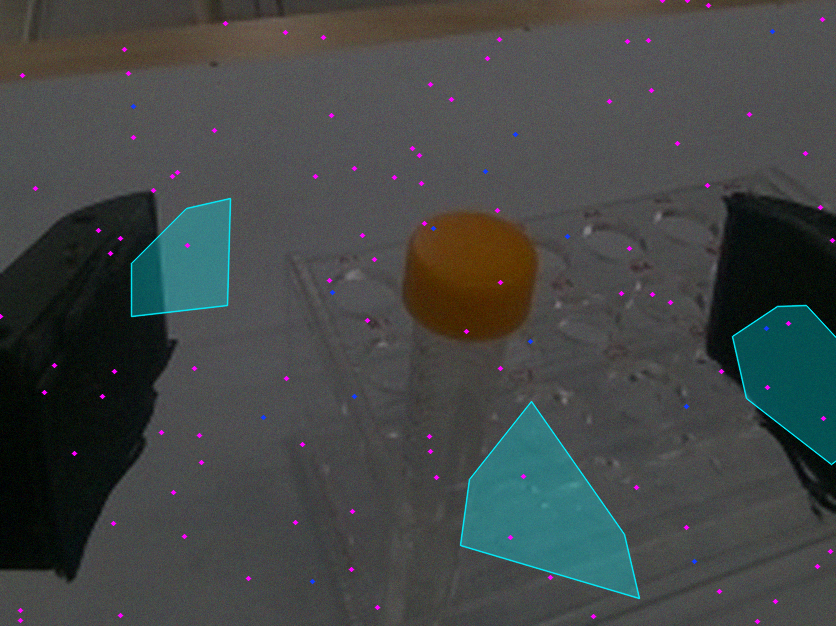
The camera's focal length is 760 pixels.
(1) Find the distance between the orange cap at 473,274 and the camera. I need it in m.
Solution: 0.116 m
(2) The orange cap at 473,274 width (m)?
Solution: 0.020 m
